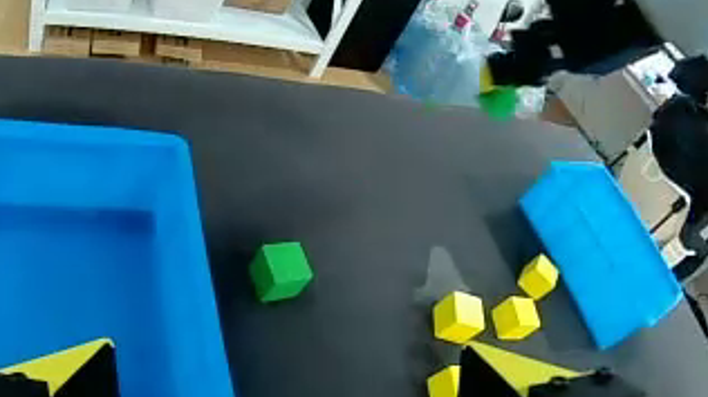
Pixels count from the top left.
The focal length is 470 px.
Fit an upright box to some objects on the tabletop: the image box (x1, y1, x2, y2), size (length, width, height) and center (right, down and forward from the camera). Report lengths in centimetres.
1. green cube: [249, 242, 314, 303]; [3.8, 3.0, 2.9]; [-5.3, 5.5, 32.3] cm
2. yellow cube: [432, 292, 486, 343]; [3.8, 2.9, 3.1]; [8.5, 10.1, 37.7] cm

